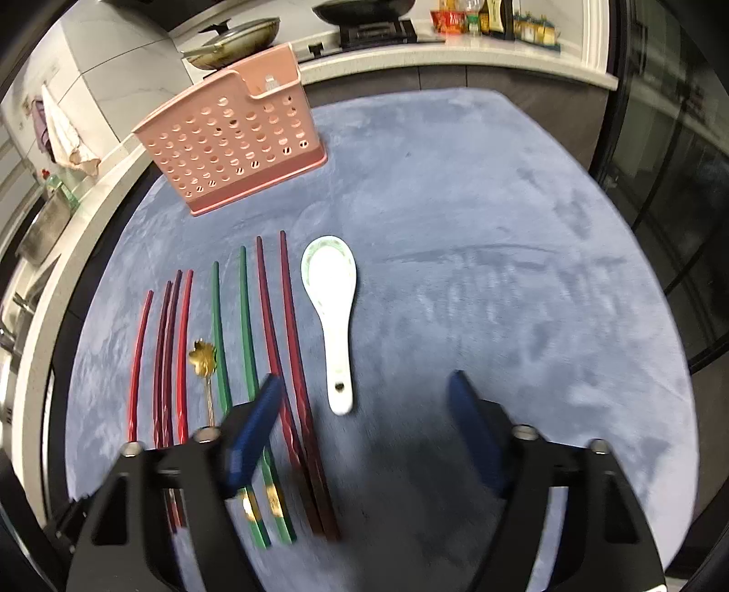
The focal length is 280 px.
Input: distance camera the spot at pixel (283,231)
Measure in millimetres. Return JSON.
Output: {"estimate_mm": 243}
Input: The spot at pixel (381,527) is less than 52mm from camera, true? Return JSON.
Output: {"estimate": false}
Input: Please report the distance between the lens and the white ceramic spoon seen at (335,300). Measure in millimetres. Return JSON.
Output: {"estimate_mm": 184}
